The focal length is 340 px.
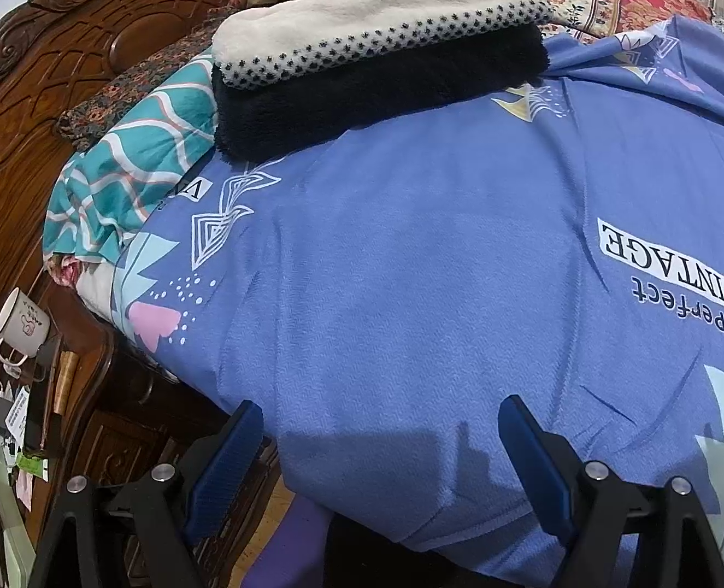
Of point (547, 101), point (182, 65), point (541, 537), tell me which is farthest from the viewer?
point (182, 65)

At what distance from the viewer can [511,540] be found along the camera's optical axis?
13.5 centimetres

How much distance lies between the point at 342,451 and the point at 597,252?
8.71 inches

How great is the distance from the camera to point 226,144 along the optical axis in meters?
0.37

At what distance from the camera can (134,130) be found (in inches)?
12.99

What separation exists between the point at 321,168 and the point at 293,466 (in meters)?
0.27

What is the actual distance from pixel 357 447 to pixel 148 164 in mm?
406

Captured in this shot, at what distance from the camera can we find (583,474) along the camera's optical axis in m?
0.06

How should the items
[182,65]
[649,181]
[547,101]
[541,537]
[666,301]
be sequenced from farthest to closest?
[182,65], [547,101], [649,181], [666,301], [541,537]

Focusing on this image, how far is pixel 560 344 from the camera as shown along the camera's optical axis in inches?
6.89

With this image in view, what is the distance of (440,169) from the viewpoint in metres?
0.28

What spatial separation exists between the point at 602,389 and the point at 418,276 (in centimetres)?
14.2

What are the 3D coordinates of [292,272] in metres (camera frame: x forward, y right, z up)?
(0.257, -0.054, 0.017)

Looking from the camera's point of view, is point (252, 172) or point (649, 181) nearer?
point (649, 181)

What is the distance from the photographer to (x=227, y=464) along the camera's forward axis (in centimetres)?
8.3

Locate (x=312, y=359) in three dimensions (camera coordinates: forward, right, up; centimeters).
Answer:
(21.5, -3.2, -4.3)

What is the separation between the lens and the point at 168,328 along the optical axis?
10.66 inches

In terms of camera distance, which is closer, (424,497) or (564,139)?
(424,497)

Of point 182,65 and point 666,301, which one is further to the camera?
point 182,65

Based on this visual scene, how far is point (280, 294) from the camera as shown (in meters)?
0.25

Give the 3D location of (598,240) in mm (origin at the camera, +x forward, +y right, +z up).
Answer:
(205, 176, 43)

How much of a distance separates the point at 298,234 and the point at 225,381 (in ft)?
0.44

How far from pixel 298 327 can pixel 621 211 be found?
278 mm
